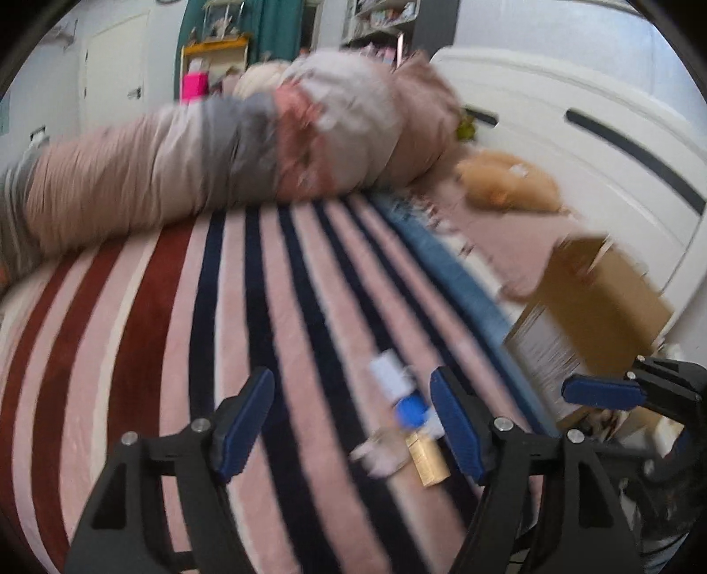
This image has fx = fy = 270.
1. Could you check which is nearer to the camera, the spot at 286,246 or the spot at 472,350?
When the spot at 286,246 and the spot at 472,350 are compared by distance to the camera, the closer is the spot at 472,350.
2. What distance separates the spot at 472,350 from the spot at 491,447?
The spot at 472,350 and the spot at 491,447 sit about 10.9 inches from each other.
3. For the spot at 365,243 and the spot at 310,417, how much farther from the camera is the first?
The depth gap between the spot at 310,417 and the farther spot at 365,243 is 9.2 inches.
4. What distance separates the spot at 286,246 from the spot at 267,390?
The direct distance between the spot at 286,246 and the spot at 267,390 works out to 14.5 inches.
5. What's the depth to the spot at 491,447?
The range from the camera to the spot at 491,447 is 2.5 inches.
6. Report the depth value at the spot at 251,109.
Looking through the camera, the spot at 251,109 is about 15.7 inches away.
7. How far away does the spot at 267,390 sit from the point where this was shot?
Looking through the camera, the spot at 267,390 is about 3.9 inches away.
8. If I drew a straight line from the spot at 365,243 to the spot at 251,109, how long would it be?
From the spot at 365,243 to the spot at 251,109 it is 13.8 inches.
